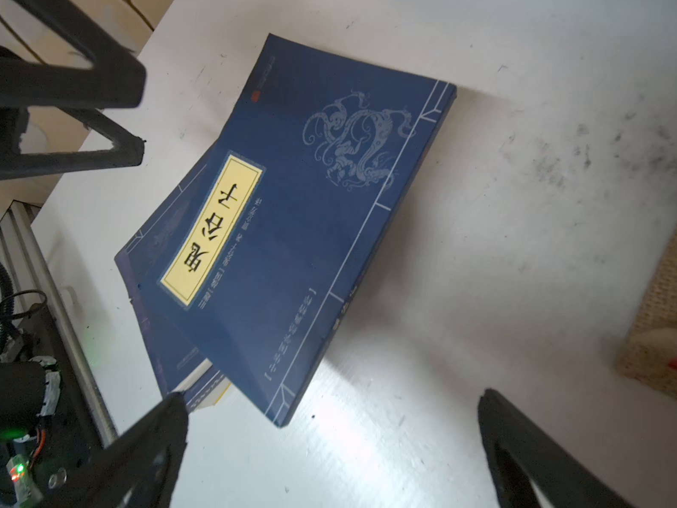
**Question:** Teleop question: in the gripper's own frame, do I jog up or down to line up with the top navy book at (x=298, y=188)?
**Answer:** You'd move up.

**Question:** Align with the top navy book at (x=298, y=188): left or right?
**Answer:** Left for the top navy book at (x=298, y=188).

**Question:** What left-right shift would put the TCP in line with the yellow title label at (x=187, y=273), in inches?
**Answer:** Estimate: 3.5 inches to the left.

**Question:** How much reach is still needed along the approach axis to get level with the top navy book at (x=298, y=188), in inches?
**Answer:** Still 3.9 inches.

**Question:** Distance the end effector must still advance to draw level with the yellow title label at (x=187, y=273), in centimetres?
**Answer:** 9.2 centimetres or so.

